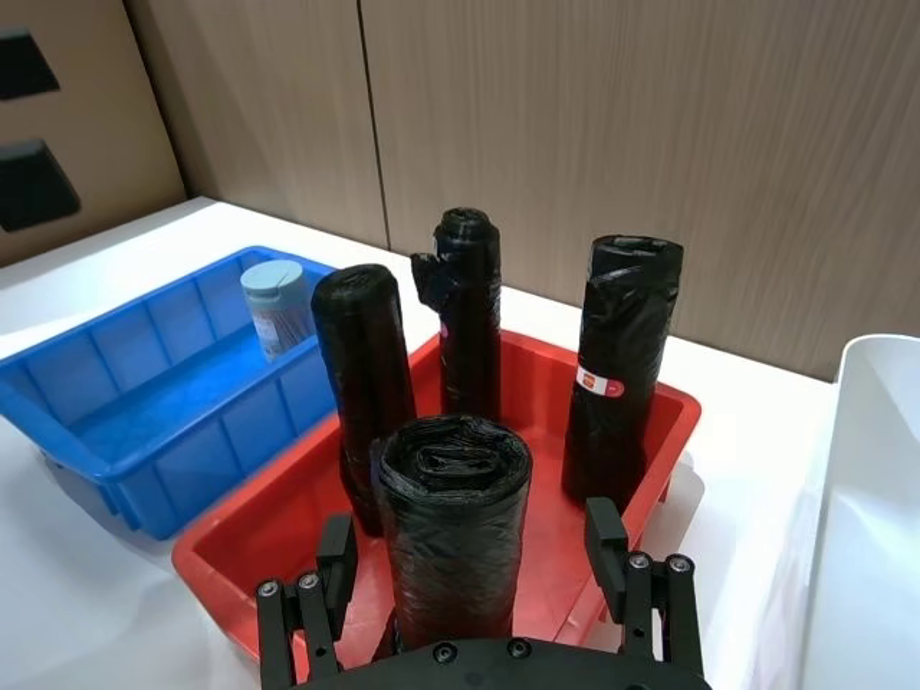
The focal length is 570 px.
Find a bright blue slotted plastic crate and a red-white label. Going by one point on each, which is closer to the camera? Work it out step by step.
Bright blue slotted plastic crate: at (135, 381), depth ≈ 46.4 cm
Red-white label: at (603, 381), depth ≈ 30.4 cm
Comparison: 30.4 < 46.4
Closer to the camera: red-white label
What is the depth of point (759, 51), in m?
0.365
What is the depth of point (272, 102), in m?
0.659
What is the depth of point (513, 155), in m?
0.513
